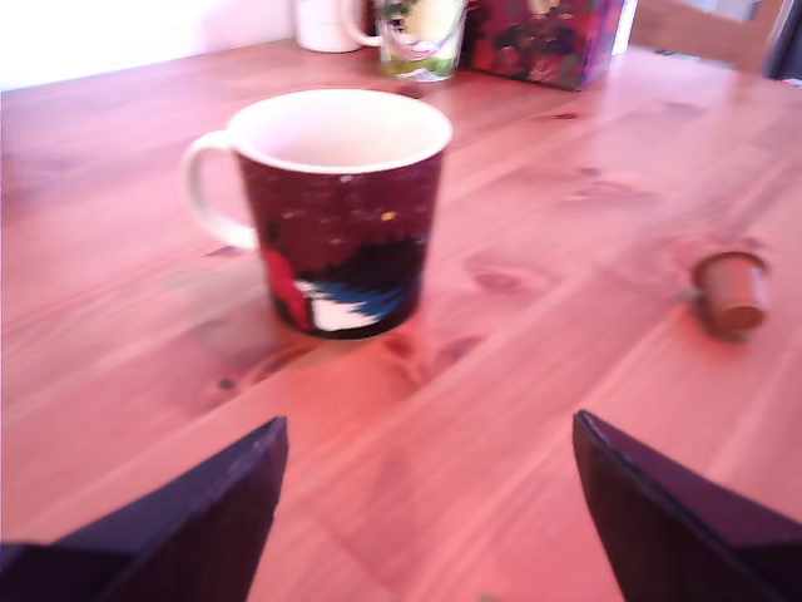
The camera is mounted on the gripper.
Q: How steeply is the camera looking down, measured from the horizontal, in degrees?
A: 37°
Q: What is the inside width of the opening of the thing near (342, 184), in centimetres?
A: 7.7 cm
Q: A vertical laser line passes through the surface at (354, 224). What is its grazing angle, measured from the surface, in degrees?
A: 7°
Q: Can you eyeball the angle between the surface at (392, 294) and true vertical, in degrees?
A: 7°
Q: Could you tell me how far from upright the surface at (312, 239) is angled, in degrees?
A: 7°
